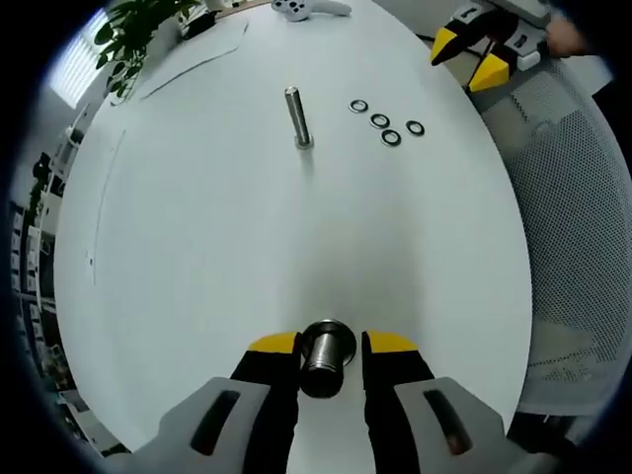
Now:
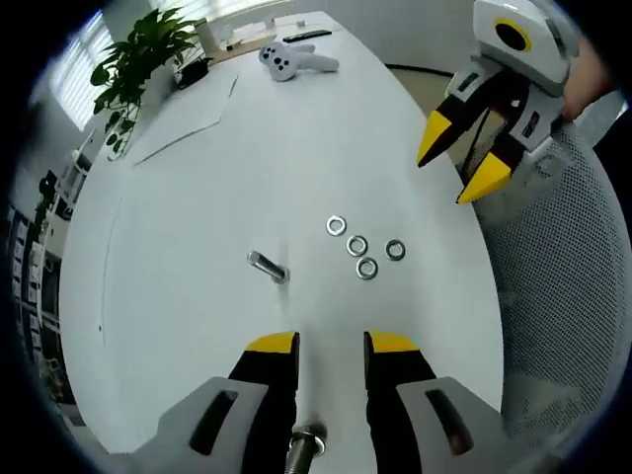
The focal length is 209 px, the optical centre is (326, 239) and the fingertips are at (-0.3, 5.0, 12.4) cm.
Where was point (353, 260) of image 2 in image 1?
[376, 130]
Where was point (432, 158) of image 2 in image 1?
[444, 60]
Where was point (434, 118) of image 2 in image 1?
[442, 33]
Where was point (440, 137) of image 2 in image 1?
[450, 43]
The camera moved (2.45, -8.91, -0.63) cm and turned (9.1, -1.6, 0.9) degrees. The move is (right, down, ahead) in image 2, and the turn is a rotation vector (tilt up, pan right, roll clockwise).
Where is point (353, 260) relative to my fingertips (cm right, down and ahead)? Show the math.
Match in image 1: (376, 130)
Lens distortion: too large to triangulate
Depth by eye ≈ 18.5 cm
Right of the camera = (x − centre x) × depth / focal length = (353 − 326) × 18.5 / 209 = 2.4 cm
Down from the camera = (y − centre y) × depth / focal length = (260 − 239) × 18.5 / 209 = 1.9 cm
Offset = (right, down, depth) − fingertips = (2.4, 1.9, 18.5) − (-0.3, 5.0, 12.4) = (2.7, -3.1, 6.1) cm
If I closed now, would that point be between the fingertips? no
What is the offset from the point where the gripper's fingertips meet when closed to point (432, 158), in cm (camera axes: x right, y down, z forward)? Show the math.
Match in image 1: (444, 60)
Lens distortion: too large to triangulate
Depth by eye ≈ 15.2 cm
Right of the camera ≈ 9.0 cm
Down from the camera ≈ -6.9 cm
Offset = (right, down, depth) − fingertips = (9.0, -6.9, 15.2) − (-0.3, 5.0, 12.4) = (9.3, -11.9, 2.8) cm
If I closed now, would that point be between the fingertips? no
